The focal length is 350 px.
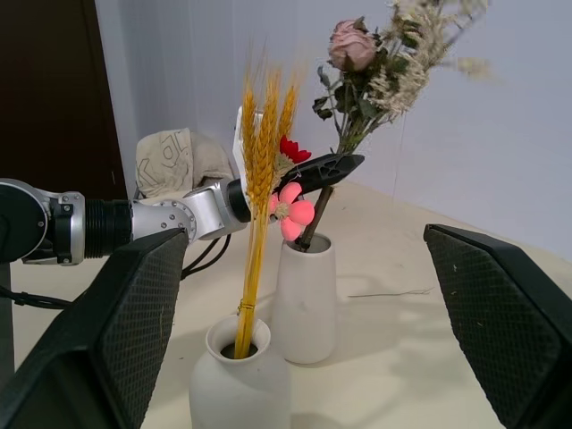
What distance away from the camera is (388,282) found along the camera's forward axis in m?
0.527

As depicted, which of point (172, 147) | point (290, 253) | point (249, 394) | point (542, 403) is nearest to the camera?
point (542, 403)

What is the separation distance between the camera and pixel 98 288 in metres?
0.067

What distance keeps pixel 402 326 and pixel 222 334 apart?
0.894ft

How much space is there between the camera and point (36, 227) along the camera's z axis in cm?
25.9

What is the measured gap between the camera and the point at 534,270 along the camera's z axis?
0.227 feet

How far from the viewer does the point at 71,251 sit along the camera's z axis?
280 millimetres

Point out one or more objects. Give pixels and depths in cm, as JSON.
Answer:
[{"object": "rose bouquet", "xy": [362, 66], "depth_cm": 27.3}]

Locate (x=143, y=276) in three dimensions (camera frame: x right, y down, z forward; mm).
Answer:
(-28, 13, 72)

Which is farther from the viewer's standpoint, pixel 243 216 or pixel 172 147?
pixel 172 147

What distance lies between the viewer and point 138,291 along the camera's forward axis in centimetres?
6.9

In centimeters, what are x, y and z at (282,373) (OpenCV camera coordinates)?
(0.1, 11.4, 25.1)

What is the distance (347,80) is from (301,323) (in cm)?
23.6

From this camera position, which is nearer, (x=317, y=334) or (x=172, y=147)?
(x=317, y=334)

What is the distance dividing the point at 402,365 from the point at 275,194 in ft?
0.809

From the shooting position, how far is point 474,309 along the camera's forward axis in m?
0.078

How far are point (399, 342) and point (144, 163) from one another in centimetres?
107.7

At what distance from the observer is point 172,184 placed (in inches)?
46.78
